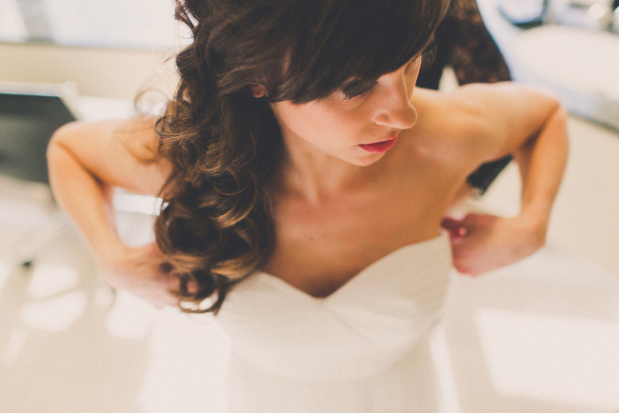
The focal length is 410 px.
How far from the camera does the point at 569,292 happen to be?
1.86m

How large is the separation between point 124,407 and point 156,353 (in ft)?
0.73

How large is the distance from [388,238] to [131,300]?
4.67ft

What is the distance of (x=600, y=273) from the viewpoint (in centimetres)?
190

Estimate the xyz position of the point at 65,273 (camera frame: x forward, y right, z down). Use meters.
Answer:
(1.95, -1.17, 0.32)

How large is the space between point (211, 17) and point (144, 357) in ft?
5.03

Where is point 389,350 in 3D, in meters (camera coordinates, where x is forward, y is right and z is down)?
(0.85, 0.17, 0.30)

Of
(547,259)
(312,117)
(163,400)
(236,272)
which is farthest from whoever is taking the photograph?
(547,259)

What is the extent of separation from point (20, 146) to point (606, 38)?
2.21m

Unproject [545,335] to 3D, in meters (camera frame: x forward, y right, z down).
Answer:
(1.70, 0.97, 0.53)

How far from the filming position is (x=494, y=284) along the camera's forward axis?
6.29ft

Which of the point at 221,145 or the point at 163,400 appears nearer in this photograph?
the point at 221,145

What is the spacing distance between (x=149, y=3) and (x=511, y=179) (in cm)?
201

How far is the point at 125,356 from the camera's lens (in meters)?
1.65

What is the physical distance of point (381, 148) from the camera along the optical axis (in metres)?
0.63

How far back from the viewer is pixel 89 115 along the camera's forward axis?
1730 millimetres

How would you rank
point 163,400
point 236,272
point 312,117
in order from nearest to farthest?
point 312,117 → point 236,272 → point 163,400

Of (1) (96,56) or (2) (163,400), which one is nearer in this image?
(2) (163,400)

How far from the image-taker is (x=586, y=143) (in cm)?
160

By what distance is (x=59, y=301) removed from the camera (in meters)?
1.83

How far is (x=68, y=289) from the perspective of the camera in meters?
1.88

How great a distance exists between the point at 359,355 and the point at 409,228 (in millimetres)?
281

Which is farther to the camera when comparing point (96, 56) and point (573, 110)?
point (96, 56)
